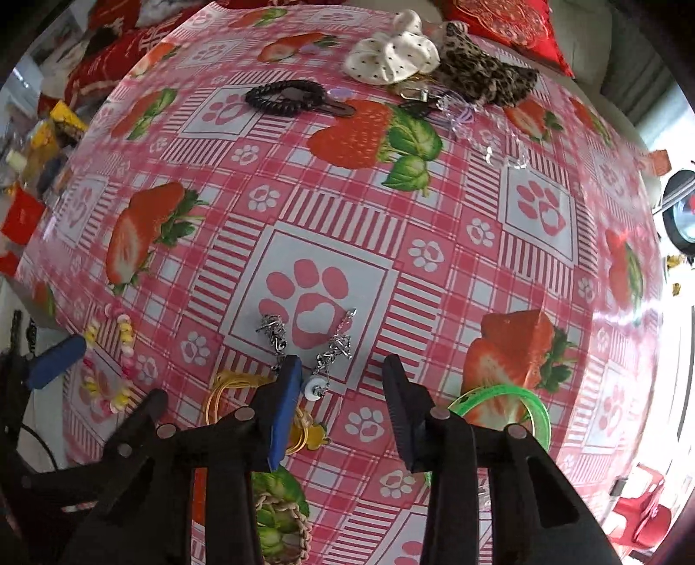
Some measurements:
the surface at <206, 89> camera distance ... 17 cm.
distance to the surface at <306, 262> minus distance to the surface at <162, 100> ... -4 cm.
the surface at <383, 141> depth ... 15 cm.
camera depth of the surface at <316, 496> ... 11 cm.
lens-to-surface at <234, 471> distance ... 5 cm.
